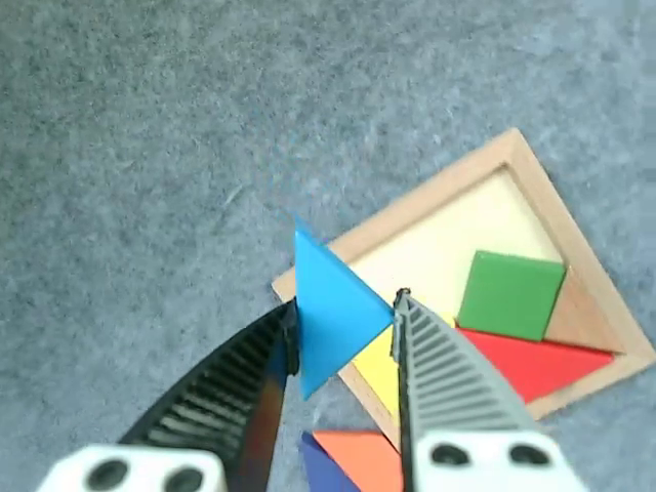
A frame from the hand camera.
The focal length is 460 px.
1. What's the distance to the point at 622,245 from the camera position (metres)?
0.194 m
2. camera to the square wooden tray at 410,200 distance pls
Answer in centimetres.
19.4 cm
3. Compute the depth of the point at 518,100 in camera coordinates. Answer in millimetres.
184 mm
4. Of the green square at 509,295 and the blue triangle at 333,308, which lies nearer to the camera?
the blue triangle
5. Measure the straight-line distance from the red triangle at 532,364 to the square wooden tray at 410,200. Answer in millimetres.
89 mm
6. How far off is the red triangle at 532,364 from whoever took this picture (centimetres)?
20.2 cm
